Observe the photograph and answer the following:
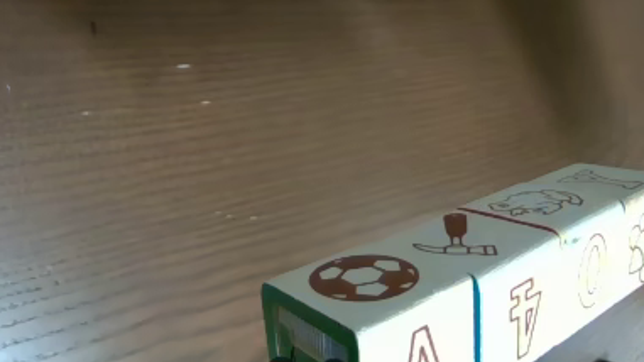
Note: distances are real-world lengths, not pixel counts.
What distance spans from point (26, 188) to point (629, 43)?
53.5cm

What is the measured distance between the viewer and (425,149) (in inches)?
13.28

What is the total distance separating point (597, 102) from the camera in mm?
493

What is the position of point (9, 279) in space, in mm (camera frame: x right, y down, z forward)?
(-111, 35, 189)

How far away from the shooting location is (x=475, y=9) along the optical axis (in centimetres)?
35.5

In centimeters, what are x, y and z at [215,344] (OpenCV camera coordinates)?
(-4.9, 7.6, 25.1)

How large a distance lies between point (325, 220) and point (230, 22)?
0.110 meters

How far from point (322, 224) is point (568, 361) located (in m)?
0.363

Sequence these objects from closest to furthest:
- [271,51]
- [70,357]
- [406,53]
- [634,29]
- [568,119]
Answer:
1. [70,357]
2. [271,51]
3. [406,53]
4. [568,119]
5. [634,29]

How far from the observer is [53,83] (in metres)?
0.192

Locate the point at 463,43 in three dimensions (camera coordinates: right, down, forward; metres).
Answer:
(0.089, -0.087, 0.351)

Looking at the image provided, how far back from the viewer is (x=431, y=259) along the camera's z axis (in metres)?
0.114

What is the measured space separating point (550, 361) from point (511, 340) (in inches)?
17.03

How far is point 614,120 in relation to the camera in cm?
52.4

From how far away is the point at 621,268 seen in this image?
14.3 centimetres

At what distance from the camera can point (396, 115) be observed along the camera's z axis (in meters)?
0.317

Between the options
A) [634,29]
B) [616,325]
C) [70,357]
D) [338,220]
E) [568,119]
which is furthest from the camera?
[616,325]

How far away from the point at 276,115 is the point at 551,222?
0.508 feet

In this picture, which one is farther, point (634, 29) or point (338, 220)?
point (634, 29)

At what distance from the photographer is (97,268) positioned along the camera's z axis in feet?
0.690

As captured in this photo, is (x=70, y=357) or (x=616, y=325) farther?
(x=616, y=325)

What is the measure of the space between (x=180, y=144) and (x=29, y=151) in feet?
0.191

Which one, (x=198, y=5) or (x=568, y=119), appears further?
(x=568, y=119)
